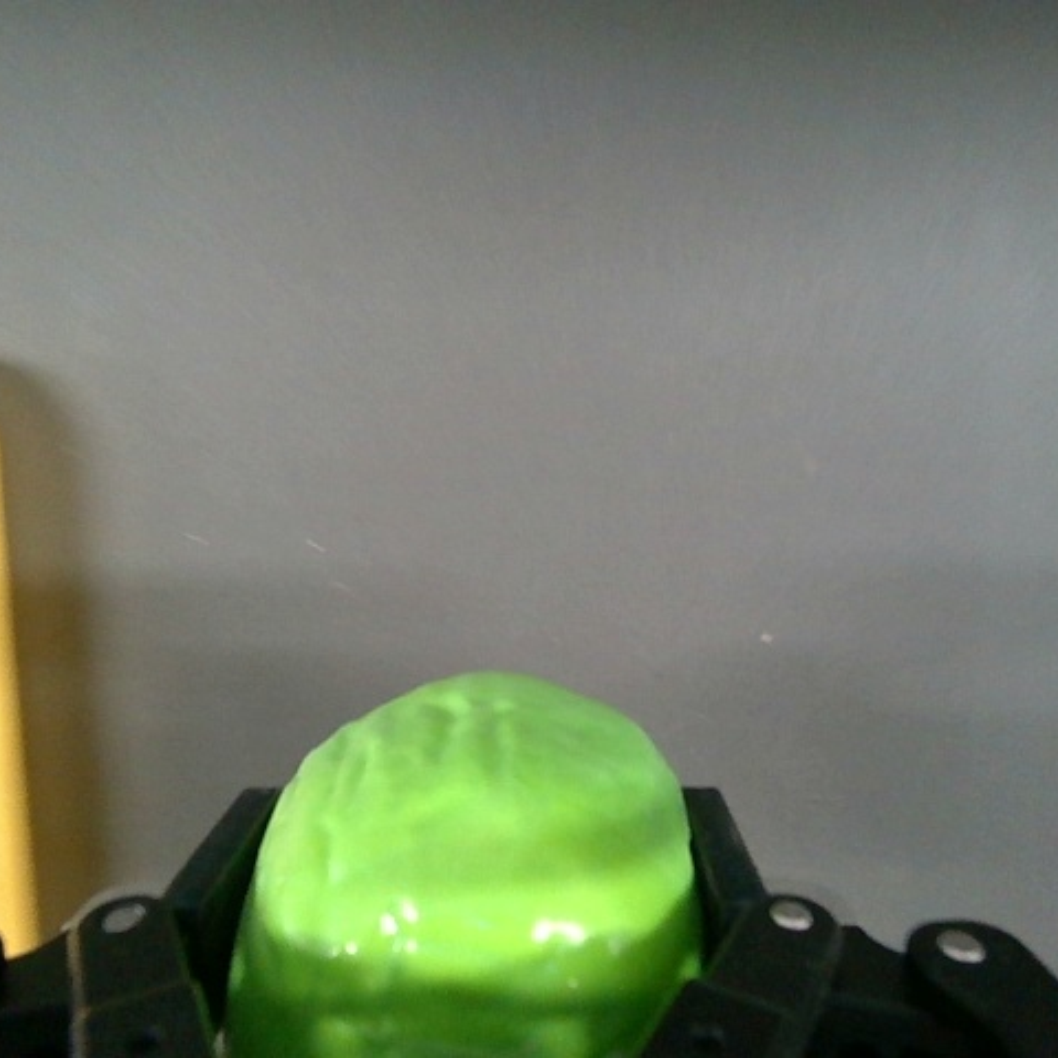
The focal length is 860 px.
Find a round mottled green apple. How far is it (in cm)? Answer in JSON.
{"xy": [472, 891], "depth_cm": 10.9}
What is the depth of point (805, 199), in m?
0.283
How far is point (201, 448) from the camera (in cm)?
29.6
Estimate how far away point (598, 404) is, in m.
0.293
